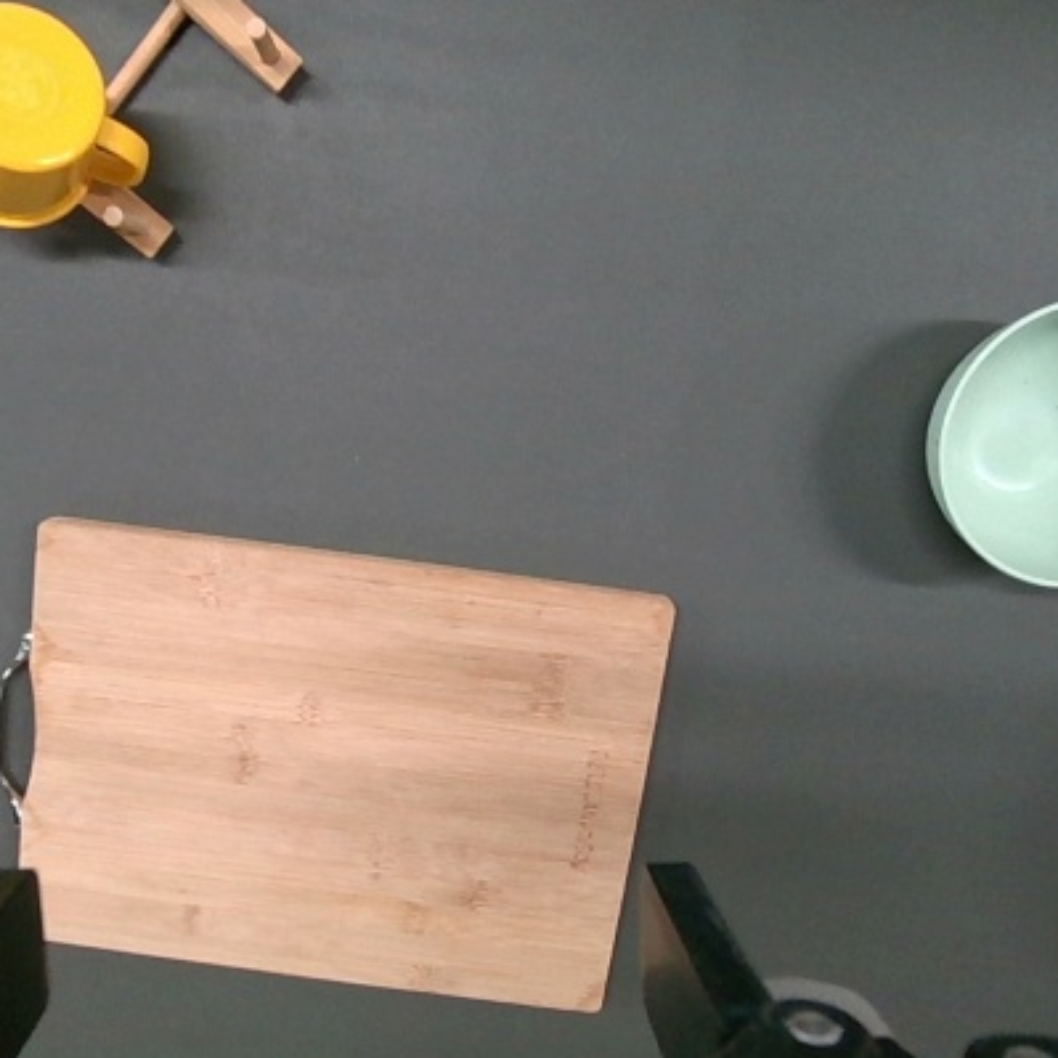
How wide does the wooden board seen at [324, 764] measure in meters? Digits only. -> 0.324
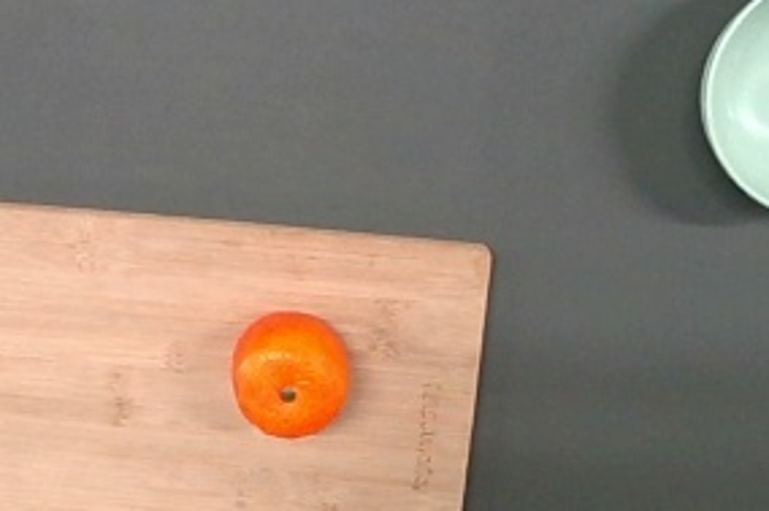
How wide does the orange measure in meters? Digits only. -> 0.063
